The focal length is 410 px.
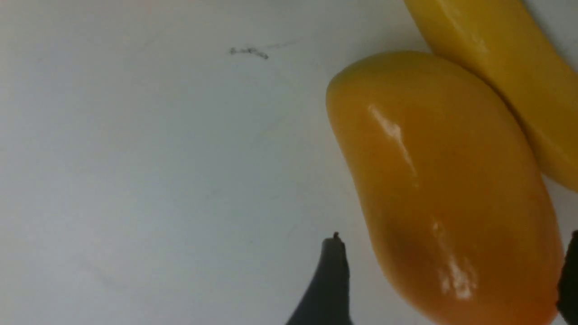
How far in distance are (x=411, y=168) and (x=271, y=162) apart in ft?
0.236

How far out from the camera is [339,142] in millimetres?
168

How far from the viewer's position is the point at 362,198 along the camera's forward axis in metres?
0.164

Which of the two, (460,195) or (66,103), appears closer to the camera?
(460,195)

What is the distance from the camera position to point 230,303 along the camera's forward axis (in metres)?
0.198

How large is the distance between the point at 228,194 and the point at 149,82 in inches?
2.39

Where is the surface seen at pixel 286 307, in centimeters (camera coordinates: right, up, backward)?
(-0.5, -6.7, -20.1)

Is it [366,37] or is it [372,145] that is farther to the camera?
[366,37]

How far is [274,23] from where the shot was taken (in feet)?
0.603

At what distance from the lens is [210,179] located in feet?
0.617

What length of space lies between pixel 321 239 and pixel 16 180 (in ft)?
0.457

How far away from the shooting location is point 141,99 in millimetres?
181

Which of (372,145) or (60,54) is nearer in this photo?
(372,145)

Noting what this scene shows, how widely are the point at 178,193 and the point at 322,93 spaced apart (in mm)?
81

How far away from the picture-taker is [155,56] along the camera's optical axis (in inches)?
7.08

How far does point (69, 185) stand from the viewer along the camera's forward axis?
0.184 m

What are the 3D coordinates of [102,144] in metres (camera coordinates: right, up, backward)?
(-0.086, 0.011, -0.183)

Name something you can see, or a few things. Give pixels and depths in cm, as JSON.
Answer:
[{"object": "banana", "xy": [505, 67], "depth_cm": 16.2}, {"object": "mango", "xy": [434, 181], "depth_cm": 13.8}]
